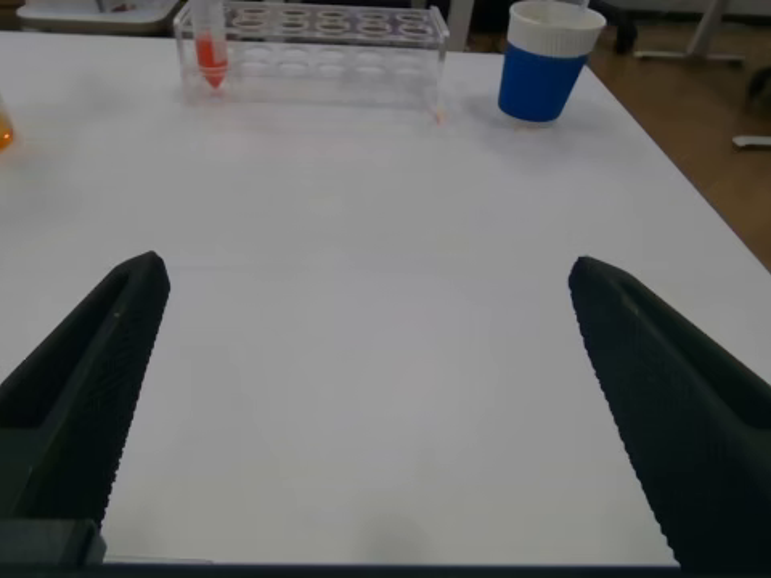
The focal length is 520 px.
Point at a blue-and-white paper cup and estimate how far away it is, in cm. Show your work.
Position in the image: (553, 29)
Endpoints: (504, 56), (582, 67)
Size in the image = √((582 − 504)² + (67 − 56)²) = 79 px
Actual size ≈ 6.6 cm
Depth = focal length × actual size ÷ size in the image = 520 × 6.6 ÷ 79 = 43.4 cm
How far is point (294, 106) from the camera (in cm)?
50.1
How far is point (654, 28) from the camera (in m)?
3.061
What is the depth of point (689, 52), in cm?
264.1
